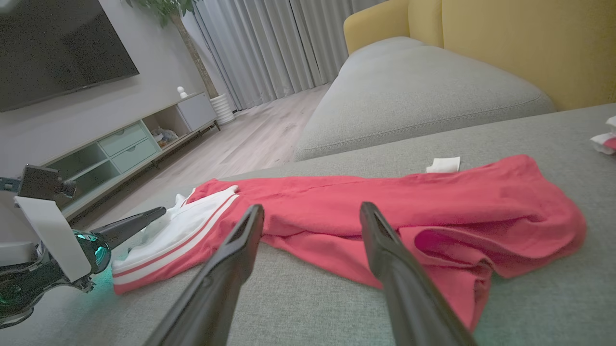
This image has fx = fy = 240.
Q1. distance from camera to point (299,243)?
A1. About 204mm from the camera.

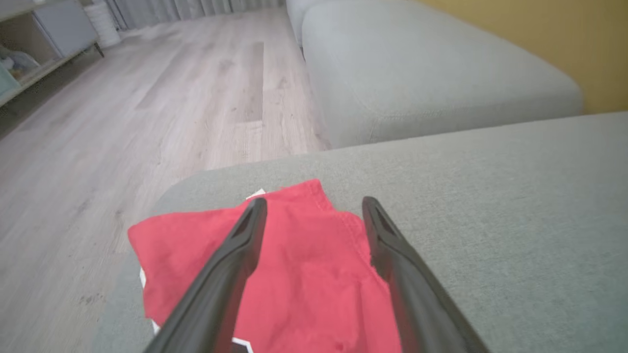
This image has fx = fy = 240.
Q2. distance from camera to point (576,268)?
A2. About 204mm from the camera.

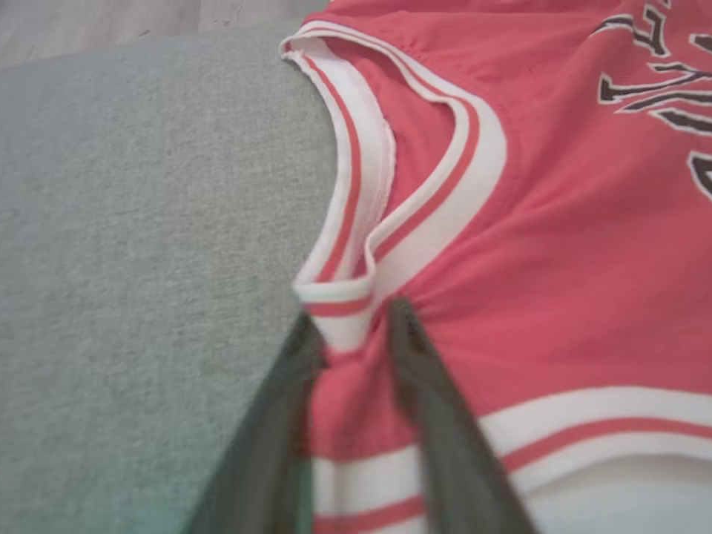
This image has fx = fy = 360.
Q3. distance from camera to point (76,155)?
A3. About 149mm from the camera.

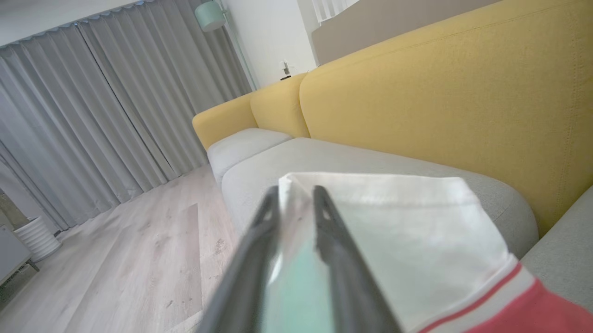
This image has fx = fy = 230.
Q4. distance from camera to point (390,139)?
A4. About 783mm from the camera.

